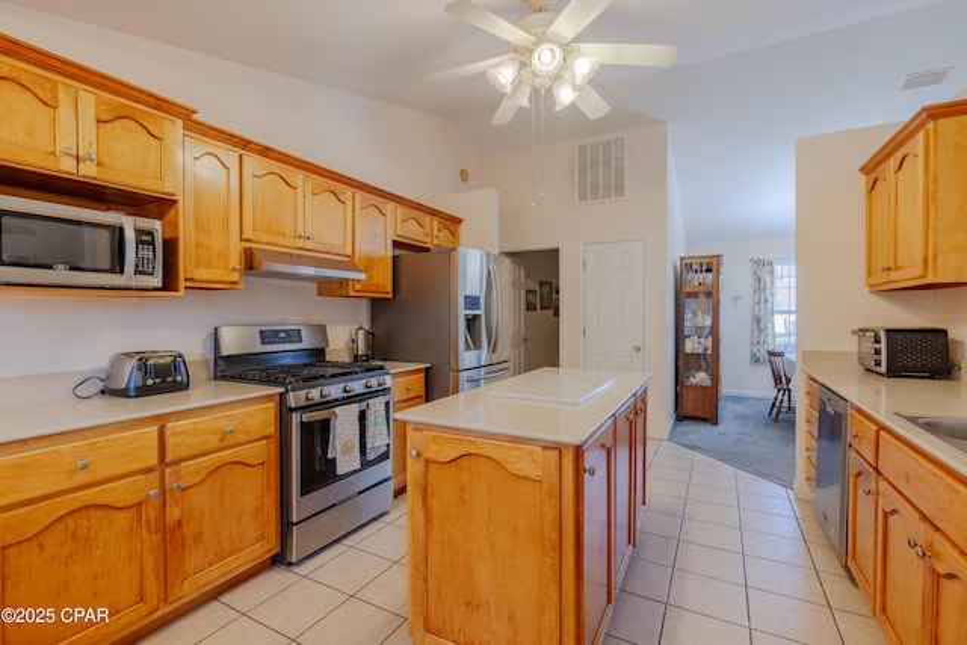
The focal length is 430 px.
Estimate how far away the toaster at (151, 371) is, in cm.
198.6
